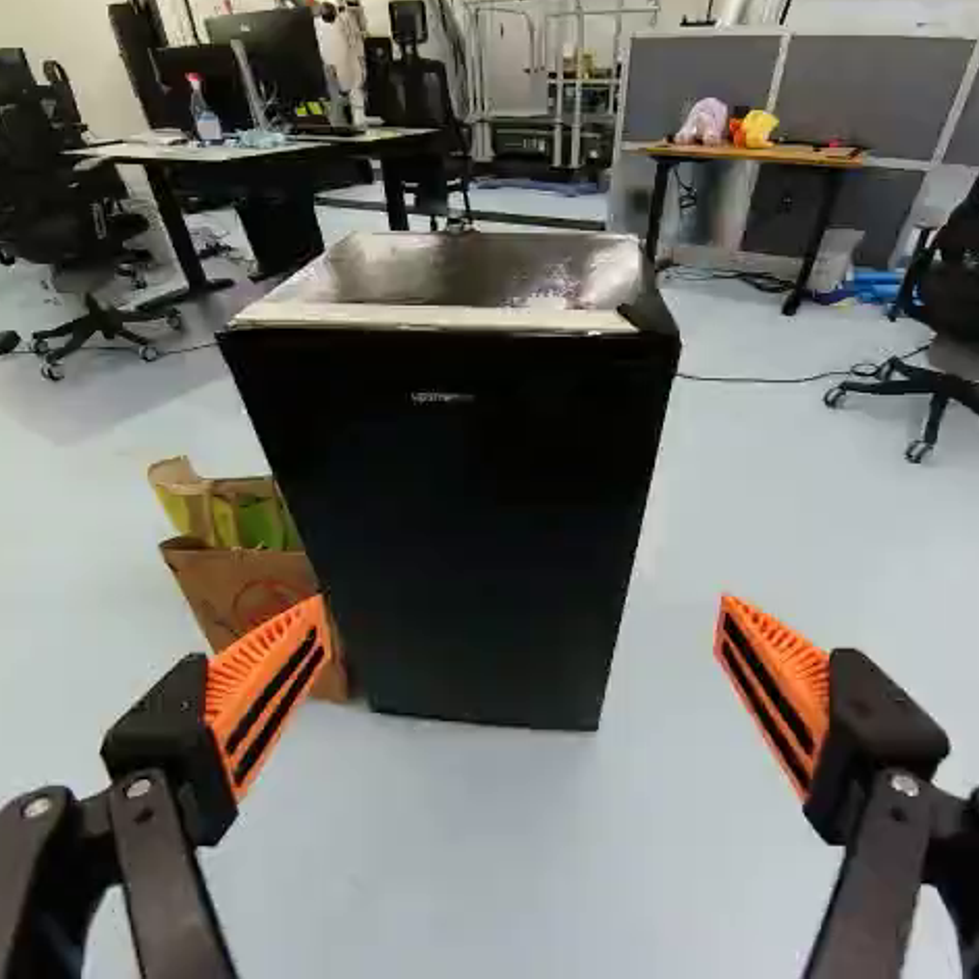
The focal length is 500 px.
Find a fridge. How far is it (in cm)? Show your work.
Location: (456, 524)
Opposite edges: (277, 481), (651, 481)
Size in the image = 651 − 277 = 374 px
Real size ≈ 44.0 cm
Distance = focal length × real size / size in the image = 500 × 44.0 / 374 = 58.8 cm
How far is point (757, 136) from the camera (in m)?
2.37
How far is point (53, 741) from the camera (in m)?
0.94
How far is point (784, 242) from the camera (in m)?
2.81
